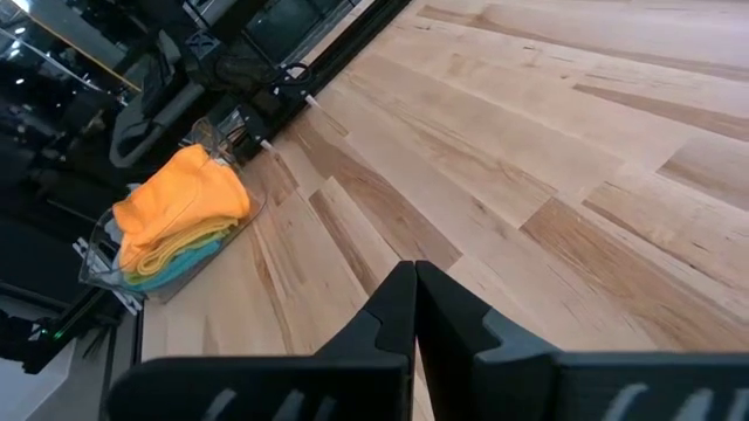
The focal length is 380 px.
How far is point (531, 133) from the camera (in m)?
0.342
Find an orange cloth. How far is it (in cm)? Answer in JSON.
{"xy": [193, 192], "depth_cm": 51.2}
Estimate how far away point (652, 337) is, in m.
0.214
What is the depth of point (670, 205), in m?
0.246
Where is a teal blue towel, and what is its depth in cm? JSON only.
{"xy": [189, 259], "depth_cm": 51.8}
